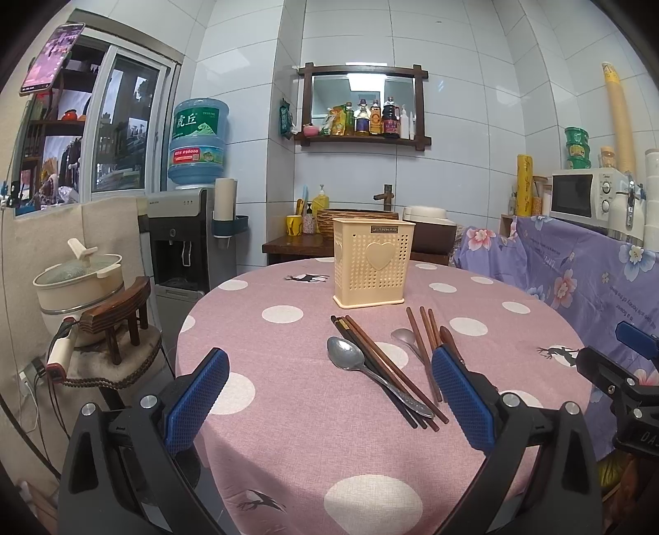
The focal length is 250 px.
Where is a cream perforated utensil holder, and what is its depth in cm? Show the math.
Location: (371, 250)
Edges: (371, 305), (374, 219)
Size in the image = sqrt((374 - 371)**2 + (305 - 219)**2) = 86 px
Actual size ~ 15.7 cm
Depth = focal length * actual size / size in the image = 250 * 15.7 / 86 = 45.6 cm
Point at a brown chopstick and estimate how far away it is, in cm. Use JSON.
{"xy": [415, 389], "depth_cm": 24.2}
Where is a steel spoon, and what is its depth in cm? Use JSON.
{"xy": [344, 353], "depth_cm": 28.7}
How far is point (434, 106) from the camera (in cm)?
115.1
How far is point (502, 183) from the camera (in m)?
1.211
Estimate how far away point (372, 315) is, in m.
0.424
